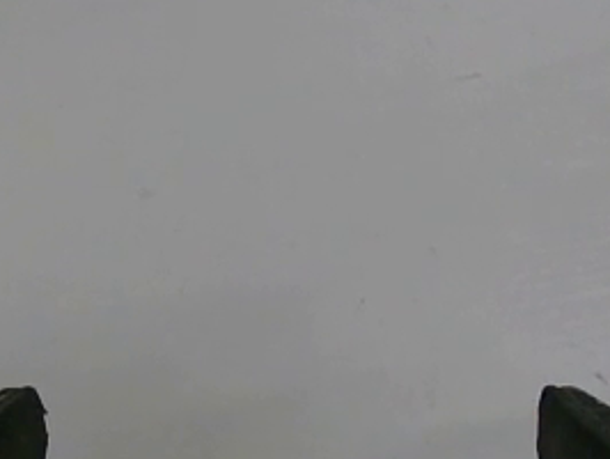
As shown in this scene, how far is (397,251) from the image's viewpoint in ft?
1.169

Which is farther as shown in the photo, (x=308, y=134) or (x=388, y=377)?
(x=308, y=134)

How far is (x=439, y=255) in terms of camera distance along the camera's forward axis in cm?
35.1

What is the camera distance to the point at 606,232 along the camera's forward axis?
0.340 m

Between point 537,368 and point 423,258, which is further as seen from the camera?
point 423,258

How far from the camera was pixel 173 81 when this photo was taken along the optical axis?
43.3 cm

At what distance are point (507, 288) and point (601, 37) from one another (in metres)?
0.127

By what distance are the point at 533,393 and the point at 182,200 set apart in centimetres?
17.1

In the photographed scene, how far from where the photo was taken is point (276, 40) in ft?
1.415

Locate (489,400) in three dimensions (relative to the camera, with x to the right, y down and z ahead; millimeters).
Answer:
(66, 61, 315)

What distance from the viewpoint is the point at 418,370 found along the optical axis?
32.8 cm

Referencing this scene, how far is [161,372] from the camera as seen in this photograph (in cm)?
35.1

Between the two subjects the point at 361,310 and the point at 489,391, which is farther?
the point at 361,310

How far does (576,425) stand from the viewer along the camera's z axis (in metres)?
0.124

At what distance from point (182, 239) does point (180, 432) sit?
8.6 centimetres

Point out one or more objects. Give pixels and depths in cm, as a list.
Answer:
- matte white table (269, 90): 41.6 cm

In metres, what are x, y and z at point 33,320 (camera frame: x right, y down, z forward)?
(-0.115, 0.039, 0.378)

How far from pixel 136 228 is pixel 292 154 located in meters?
0.075
